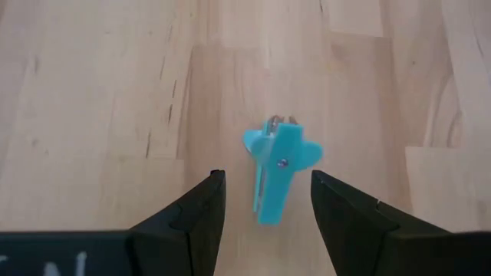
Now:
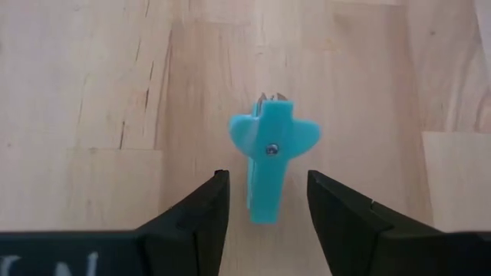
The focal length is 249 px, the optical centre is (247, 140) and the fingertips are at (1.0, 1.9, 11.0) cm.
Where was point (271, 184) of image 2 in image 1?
[280, 188]
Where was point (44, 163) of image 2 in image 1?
[79, 169]
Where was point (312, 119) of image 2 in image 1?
[317, 141]
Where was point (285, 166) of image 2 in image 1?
[292, 176]
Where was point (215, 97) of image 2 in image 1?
[230, 113]
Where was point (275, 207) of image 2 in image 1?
[280, 209]
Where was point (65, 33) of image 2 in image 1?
[97, 53]
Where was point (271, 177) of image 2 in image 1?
[281, 183]
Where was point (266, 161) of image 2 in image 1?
[276, 171]
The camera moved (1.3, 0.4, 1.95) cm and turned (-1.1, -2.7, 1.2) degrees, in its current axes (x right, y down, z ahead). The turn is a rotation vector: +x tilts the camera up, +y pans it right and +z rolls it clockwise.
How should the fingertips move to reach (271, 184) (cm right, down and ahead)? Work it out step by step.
Match in image 1: (280, 188)
Lens distortion: small
Without the rotation = (280, 188) rotated by (1.1, 2.7, -1.2) degrees = (293, 183)
Shift in x = 293 - 271 = 22 px
Pixels from centre = 293 - 247 = 46 px
Depth = (focal length * move right - pixels from centre * move ahead) / shift = (249 * 1.3 - 46 * 1.95) / 22 = (323.7 - 89.7) / 22 = 234 / 22 = 10.6 cm
Right of the camera = (x - centre x) * depth / focal length = (271 - 247) * 10.6 / 249 = 1.0 cm
Down from the camera = (y - centre y) * depth / focal length = (184 - 140) * 10.6 / 249 = 1.9 cm
From the fingertips = (right, down, depth) - fingertips = (1.0, 1.9, 10.6) - (1.0, 1.9, 11.0) = (0.0, 0.0, -0.4) cm
Between the fingers? yes
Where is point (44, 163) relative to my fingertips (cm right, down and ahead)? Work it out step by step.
Match in image 1: (79, 169)
Lens distortion: small
Without the rotation = (79, 169) rotated by (1.1, 2.7, -1.2) degrees = (96, 167)
Shift in x = 96 - 44 = 52 px
Pixels from centre = 96 - 247 = -151 px
Depth = (focal length * move right - pixels from centre * move ahead) / shift = (249 * 1.3 - (-151) * 1.95) / 52 = (323.7 - (-294.45)) / 52 = 618.15 / 52 = 11.9 cm
Right of the camera = (x - centre x) * depth / focal length = (44 - 247) * 11.9 / 249 = -9.7 cm
Down from the camera = (y - centre y) * depth / focal length = (163 - 140) * 11.9 / 249 = 1.1 cm
From the fingertips = (right, down, depth) - fingertips = (-9.7, 1.1, 11.9) - (1.0, 1.9, 11.0) = (-10.7, -0.8, 0.9) cm
Between the fingers? no
